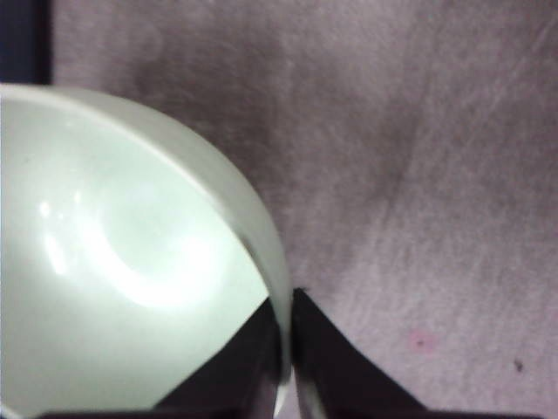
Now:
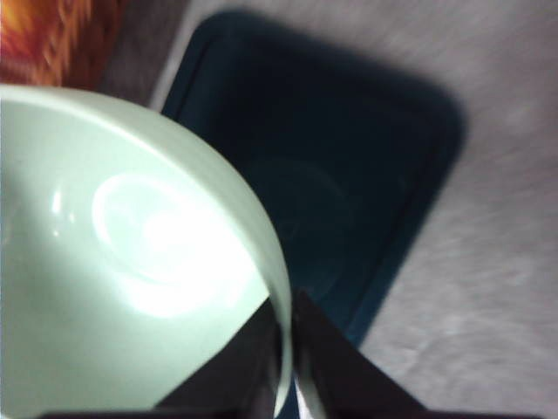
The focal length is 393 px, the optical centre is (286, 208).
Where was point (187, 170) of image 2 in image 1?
moved
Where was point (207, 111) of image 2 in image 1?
out of view
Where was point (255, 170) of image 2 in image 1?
out of view
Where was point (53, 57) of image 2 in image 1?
out of view
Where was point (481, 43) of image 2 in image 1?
out of view
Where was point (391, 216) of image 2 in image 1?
[23, 44]
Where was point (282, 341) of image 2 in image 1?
on the gripper
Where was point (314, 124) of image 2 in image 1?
out of view
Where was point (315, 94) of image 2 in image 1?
out of view
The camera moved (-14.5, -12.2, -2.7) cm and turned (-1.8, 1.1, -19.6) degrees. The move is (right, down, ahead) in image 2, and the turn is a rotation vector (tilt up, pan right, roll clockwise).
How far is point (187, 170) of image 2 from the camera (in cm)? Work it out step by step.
Match in image 1: it moved, so can't triangulate
Depth ≈ 8.6 cm
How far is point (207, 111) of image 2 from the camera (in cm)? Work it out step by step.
Match in image 1: out of view, so can't triangulate
Depth ≈ 22.2 cm
